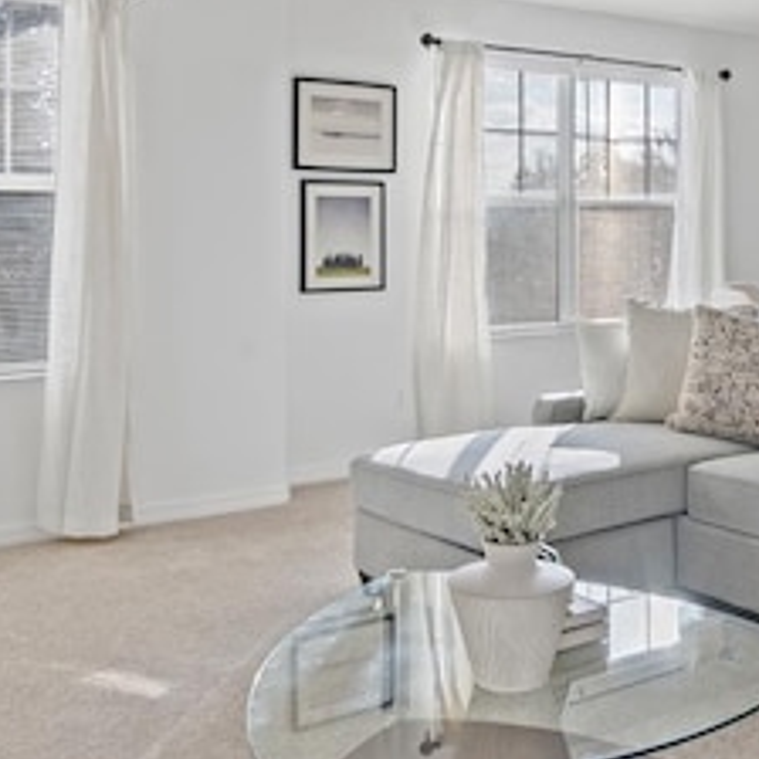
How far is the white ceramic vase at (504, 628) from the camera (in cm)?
214.1
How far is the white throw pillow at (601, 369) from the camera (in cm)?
439.1
